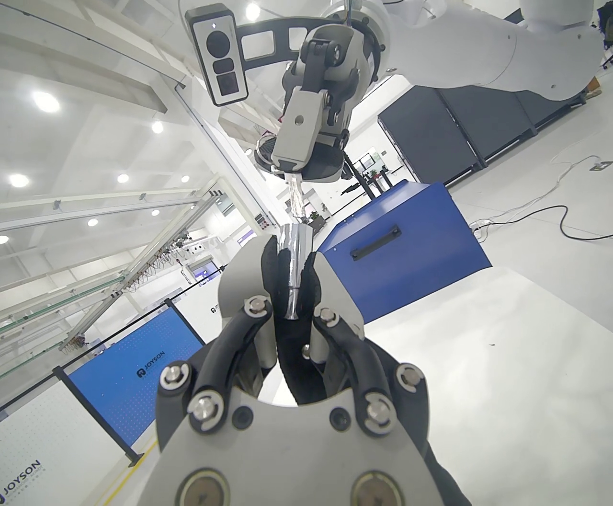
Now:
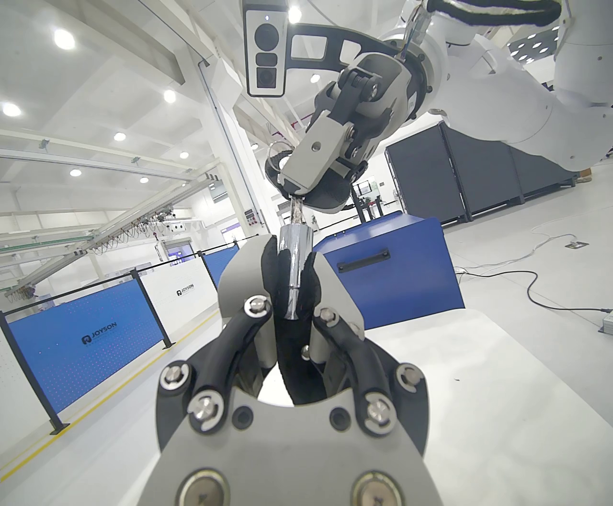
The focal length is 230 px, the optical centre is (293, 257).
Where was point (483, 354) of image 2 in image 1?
[515, 312]
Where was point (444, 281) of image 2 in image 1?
[462, 244]
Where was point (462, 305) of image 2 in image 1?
[488, 264]
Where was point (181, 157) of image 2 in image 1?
[183, 182]
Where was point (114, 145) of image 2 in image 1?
[120, 188]
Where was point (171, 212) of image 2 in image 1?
[187, 236]
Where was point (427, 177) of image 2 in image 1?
[428, 134]
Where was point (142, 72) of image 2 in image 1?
[126, 112]
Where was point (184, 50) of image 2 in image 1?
[158, 79]
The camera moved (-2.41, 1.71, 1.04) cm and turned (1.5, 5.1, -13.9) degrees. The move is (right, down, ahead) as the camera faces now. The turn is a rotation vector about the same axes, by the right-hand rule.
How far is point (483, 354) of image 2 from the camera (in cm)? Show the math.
Match in image 1: (515, 312)
Lens distortion: too large to triangulate
Depth ~ 36.1 cm
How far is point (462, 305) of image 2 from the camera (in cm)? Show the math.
Match in image 1: (488, 264)
Lens distortion: too large to triangulate
Depth ~ 57.1 cm
